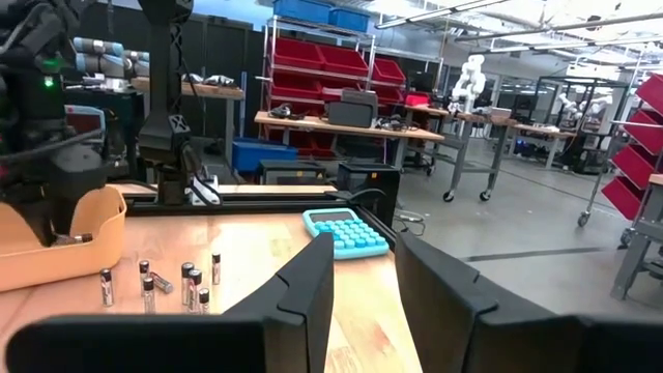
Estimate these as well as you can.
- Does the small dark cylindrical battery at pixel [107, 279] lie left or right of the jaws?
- left
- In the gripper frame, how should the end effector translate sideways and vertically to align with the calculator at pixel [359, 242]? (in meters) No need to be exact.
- right 0.03 meters, down 0.22 meters
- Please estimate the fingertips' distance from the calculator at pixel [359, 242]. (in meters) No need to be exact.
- 0.44 meters
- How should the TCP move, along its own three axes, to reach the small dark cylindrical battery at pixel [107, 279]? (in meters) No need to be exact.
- left 0.26 meters, down 0.16 meters, forward 0.21 meters
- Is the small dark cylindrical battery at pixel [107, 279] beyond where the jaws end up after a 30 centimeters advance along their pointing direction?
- no
